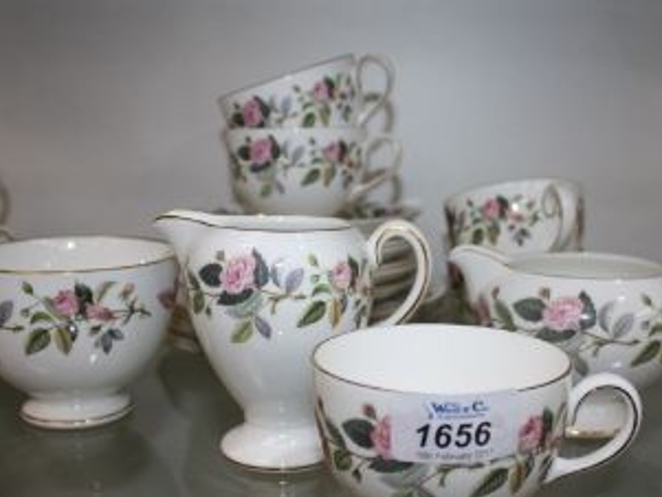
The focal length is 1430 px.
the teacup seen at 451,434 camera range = 18.5 in
